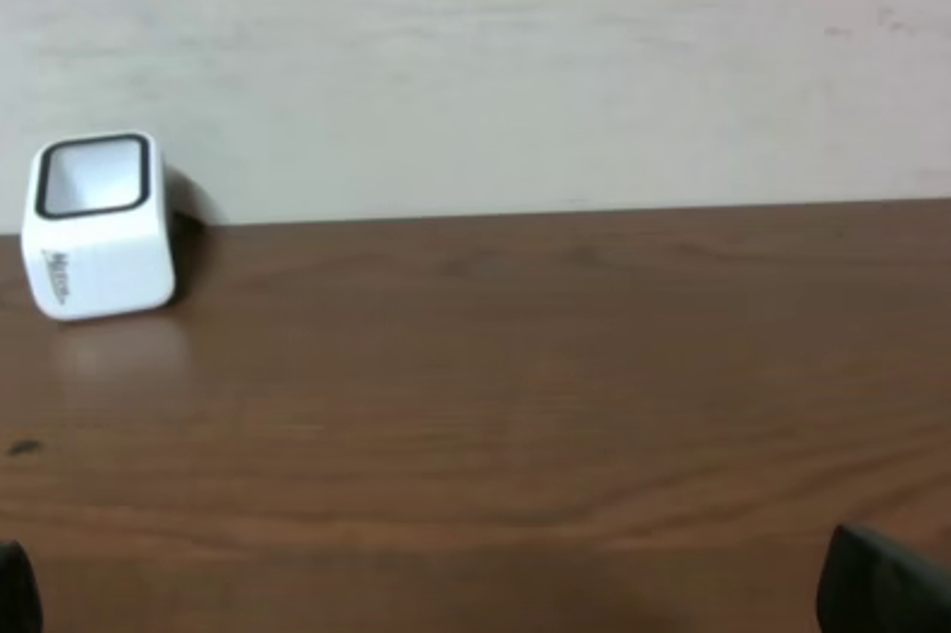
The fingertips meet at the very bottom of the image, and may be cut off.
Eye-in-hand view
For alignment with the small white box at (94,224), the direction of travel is left.
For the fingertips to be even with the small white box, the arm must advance 377 millimeters.
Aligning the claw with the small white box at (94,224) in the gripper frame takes 196 millimeters left and 70 millimeters down.
